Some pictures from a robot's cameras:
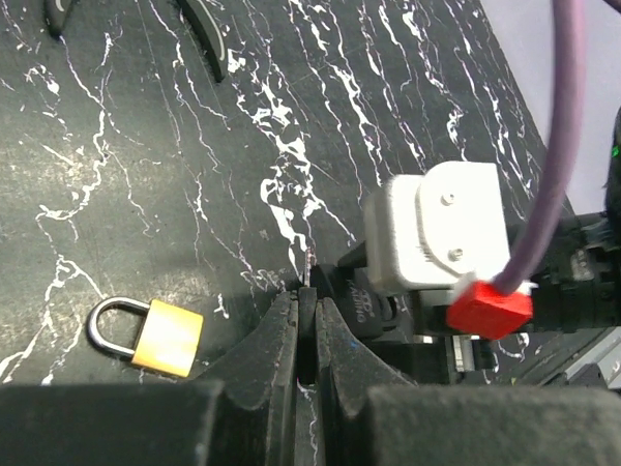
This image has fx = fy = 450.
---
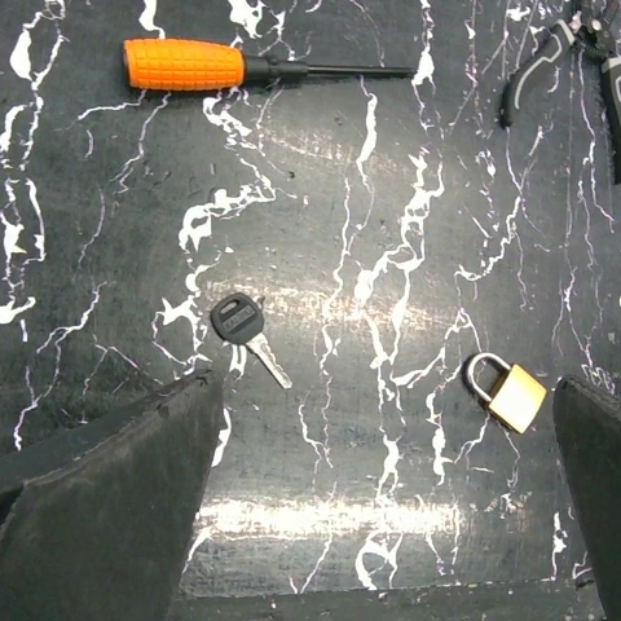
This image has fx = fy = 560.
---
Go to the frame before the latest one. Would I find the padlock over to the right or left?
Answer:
Left.
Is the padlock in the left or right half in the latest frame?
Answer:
Right.
